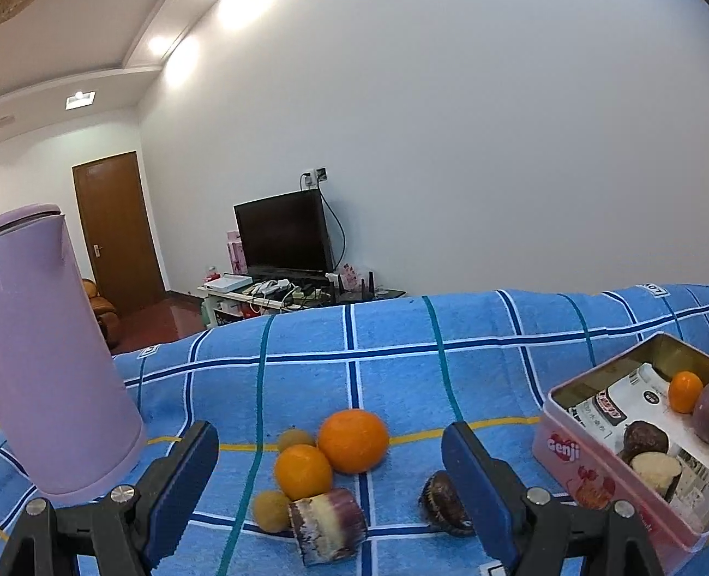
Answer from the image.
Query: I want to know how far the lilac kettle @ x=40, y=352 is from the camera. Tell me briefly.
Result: Looks like 0.15 meters.
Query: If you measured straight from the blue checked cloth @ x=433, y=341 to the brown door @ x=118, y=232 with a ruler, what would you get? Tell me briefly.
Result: Somewhere around 4.43 meters.
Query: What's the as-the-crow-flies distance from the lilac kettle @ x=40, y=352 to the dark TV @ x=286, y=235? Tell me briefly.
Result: Roughly 1.76 meters in a straight line.
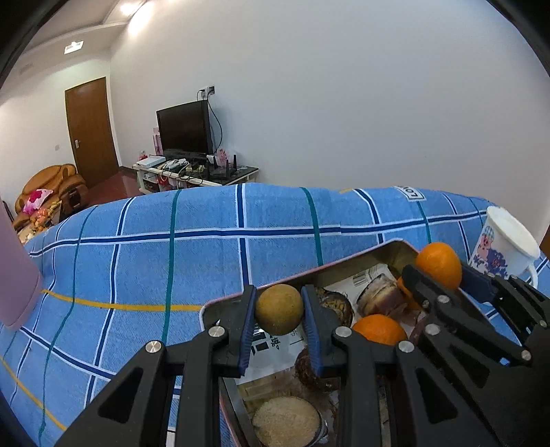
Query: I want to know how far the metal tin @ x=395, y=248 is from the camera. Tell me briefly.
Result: Looks like 0.19 meters.
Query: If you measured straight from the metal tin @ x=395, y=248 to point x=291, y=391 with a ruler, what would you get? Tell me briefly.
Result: Somewhere around 0.16 meters.
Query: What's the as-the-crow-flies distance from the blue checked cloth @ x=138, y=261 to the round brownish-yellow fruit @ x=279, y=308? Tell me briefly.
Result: Roughly 0.18 meters in a straight line.
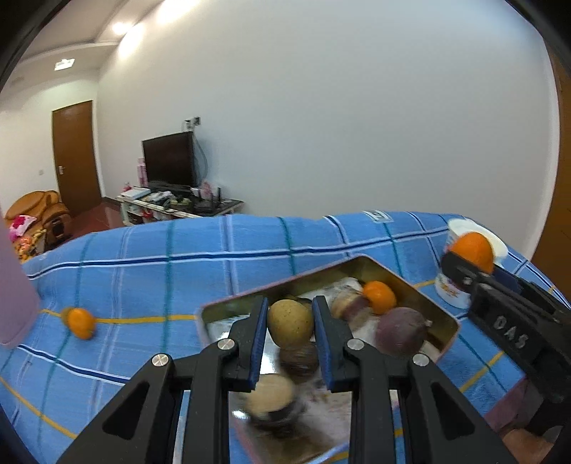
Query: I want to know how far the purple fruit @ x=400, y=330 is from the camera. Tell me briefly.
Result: Looks like 0.15 meters.
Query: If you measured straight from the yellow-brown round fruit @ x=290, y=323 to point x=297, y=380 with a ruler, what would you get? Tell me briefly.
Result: Somewhere around 0.10 meters.
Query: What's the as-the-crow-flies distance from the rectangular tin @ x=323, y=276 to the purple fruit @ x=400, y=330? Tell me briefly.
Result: Roughly 0.11 meters in a straight line.
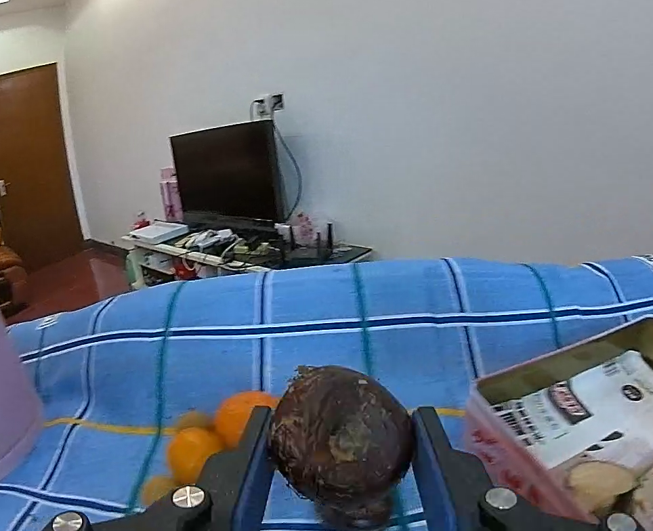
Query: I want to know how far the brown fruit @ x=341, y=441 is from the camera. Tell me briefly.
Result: Looks like 0.09 meters.
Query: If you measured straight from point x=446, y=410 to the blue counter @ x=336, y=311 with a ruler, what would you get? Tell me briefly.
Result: Somewhere around 0.11 meters.
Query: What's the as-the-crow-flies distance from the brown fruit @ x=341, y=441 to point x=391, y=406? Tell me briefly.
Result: Roughly 0.02 meters in a straight line.
